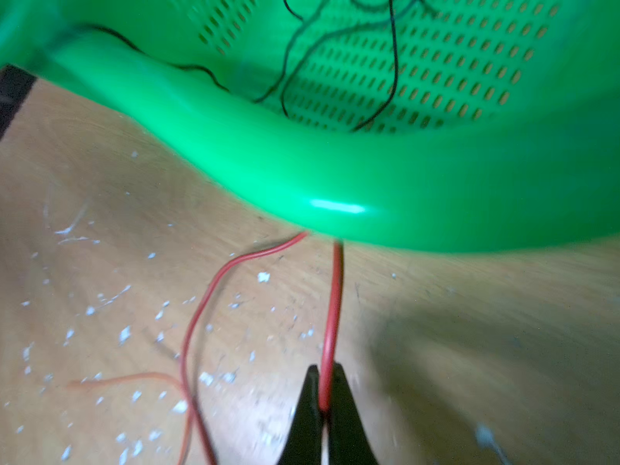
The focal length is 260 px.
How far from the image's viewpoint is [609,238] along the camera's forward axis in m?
0.091

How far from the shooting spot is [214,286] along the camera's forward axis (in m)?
0.167

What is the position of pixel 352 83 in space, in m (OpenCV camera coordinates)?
(0.026, -0.084, 0.153)

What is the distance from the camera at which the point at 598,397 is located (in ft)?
0.271

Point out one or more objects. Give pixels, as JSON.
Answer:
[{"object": "red strand", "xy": [333, 301]}]

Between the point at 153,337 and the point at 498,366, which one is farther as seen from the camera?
the point at 153,337

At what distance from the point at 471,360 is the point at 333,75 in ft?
0.527

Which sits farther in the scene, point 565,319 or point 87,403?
point 87,403

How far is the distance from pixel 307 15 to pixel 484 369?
0.227 meters

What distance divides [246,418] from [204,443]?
2.9 centimetres

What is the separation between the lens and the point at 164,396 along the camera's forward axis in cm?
16.2

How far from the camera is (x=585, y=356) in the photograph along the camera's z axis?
0.086m

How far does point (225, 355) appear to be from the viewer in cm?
15.1

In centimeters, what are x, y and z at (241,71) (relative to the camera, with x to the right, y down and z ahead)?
(-5.1, -11.5, 20.0)

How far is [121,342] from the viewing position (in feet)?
0.626

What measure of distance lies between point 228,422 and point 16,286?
29.0 cm

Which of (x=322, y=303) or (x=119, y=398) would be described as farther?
(x=119, y=398)

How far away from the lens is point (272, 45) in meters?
0.196
